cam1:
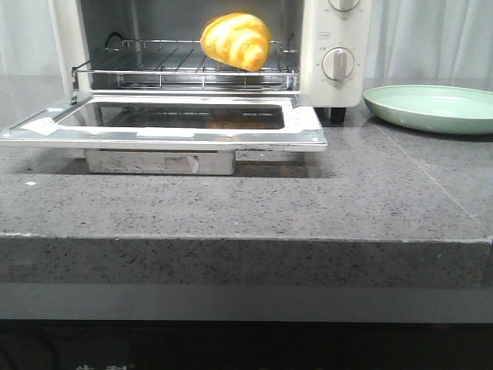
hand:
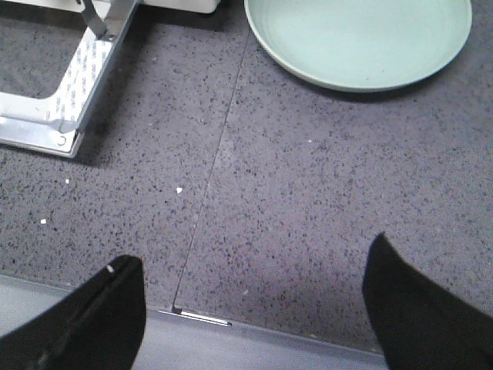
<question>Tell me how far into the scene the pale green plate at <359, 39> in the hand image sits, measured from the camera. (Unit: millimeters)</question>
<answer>349</answer>
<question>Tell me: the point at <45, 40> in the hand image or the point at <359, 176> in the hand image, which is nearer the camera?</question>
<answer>point at <359, 176> in the hand image</answer>
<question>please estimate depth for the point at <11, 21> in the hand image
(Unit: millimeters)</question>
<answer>368</answer>
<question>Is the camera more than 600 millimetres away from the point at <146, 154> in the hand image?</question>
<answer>no</answer>
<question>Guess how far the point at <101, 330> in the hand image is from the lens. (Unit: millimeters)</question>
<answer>88</answer>
